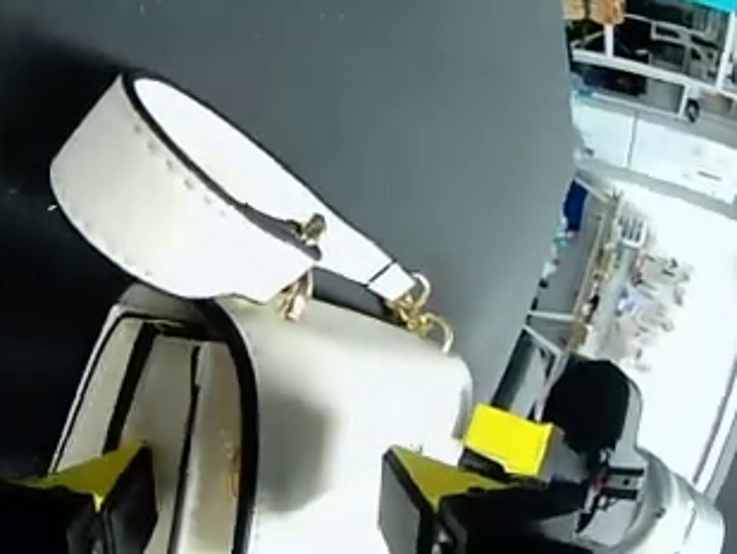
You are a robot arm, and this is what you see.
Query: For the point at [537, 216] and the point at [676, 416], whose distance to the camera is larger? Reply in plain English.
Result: The point at [676, 416] is farther.
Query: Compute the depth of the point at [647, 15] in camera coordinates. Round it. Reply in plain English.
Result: I'd estimate 265 cm.
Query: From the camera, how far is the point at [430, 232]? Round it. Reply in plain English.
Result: Close to 27 cm.
